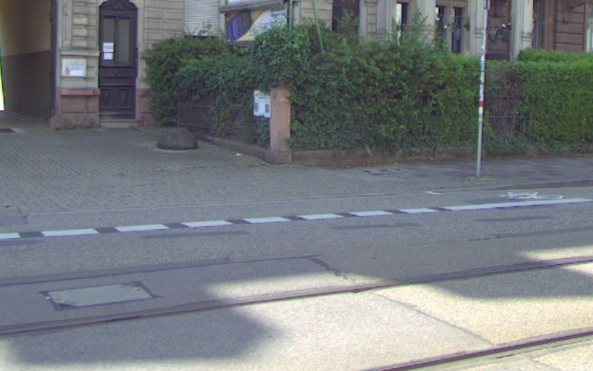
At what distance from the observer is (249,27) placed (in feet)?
41.4

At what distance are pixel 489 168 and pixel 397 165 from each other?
60.8 inches

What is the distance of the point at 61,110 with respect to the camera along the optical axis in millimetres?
16572

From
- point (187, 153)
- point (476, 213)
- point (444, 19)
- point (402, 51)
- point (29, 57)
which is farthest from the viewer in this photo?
point (444, 19)

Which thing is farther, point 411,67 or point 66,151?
point 411,67

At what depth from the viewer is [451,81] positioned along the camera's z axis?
14642mm

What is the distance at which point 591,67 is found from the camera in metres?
16.7

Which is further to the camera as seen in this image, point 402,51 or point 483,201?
point 402,51

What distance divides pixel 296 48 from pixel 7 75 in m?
15.0

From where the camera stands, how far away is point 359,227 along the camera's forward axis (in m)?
7.64

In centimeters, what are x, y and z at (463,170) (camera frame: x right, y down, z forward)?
(272, -26, 1253)

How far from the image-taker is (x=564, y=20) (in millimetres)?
24698

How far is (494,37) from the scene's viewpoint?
76.0 feet

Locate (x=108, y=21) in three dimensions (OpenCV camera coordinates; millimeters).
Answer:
(-4514, -3760, 17362)

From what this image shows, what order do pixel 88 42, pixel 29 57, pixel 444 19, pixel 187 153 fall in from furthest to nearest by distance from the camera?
pixel 444 19
pixel 29 57
pixel 88 42
pixel 187 153

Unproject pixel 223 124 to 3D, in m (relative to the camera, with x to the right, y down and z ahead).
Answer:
(-1.44, -1.14, 14.57)

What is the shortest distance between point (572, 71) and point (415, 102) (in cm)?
433

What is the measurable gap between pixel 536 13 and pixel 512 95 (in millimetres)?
9937

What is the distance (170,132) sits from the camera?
1394 centimetres

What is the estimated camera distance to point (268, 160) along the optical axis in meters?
12.6

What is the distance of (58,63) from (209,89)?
12.7 feet

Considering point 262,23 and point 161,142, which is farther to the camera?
point 161,142

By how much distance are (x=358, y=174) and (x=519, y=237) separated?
15.0 feet
